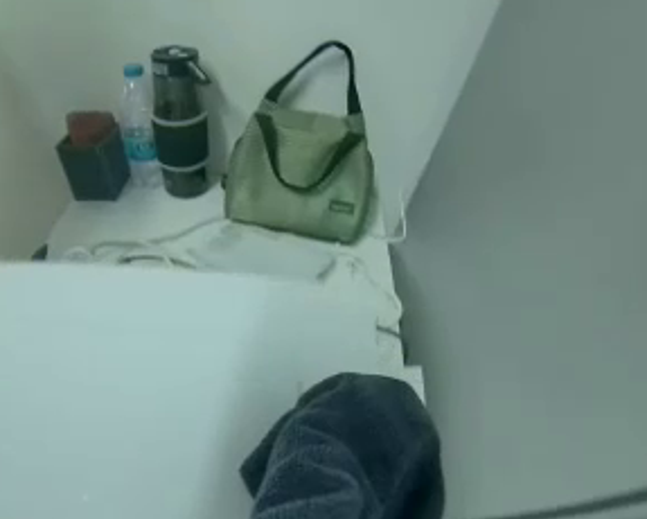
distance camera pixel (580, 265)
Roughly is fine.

About 27 cm.

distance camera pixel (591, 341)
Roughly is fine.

About 25 cm.

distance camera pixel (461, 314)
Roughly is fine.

About 43 cm.

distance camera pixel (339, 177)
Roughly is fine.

About 51 cm.

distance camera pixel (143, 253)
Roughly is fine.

About 49 cm.

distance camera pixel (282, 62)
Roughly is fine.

About 52 cm.

